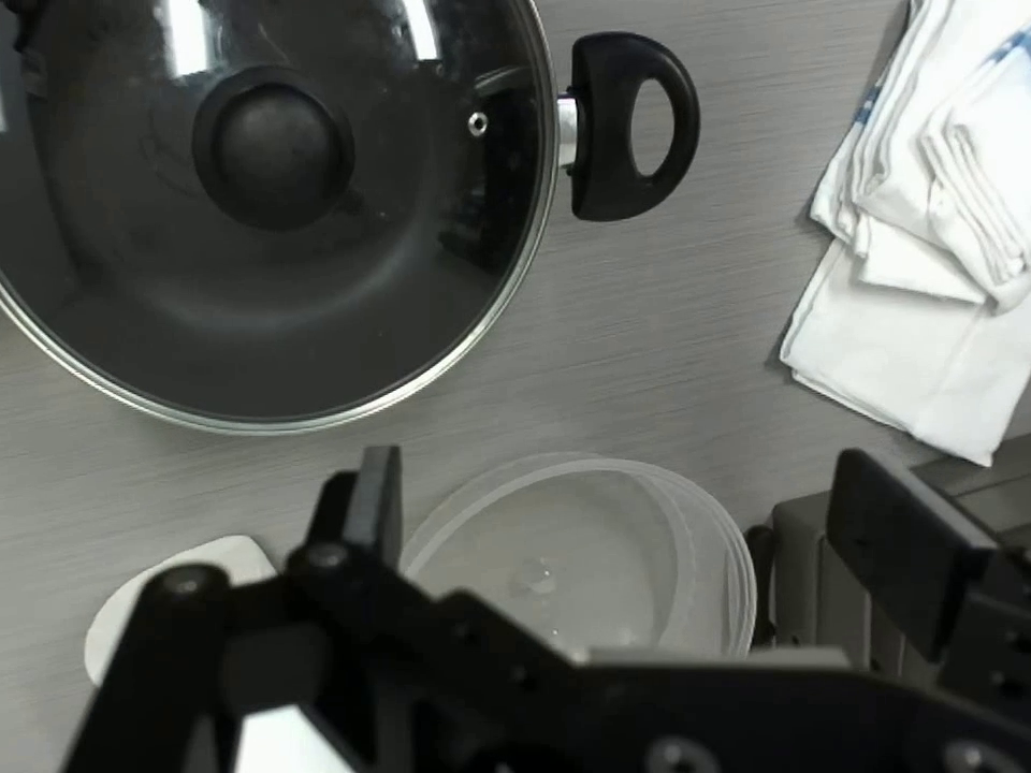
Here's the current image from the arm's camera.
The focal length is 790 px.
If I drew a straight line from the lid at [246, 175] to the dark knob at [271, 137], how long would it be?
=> 1.6 cm
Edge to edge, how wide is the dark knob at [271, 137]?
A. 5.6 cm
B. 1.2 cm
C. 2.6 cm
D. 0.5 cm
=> A.
